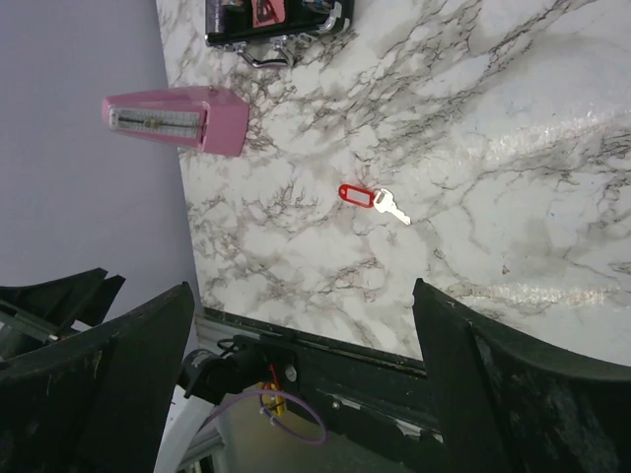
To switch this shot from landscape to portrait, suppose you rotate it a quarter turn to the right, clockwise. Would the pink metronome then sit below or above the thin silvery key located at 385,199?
above
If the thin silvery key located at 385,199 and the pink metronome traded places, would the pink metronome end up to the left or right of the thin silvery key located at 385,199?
right
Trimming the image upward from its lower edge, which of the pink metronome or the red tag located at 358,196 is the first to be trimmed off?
the red tag
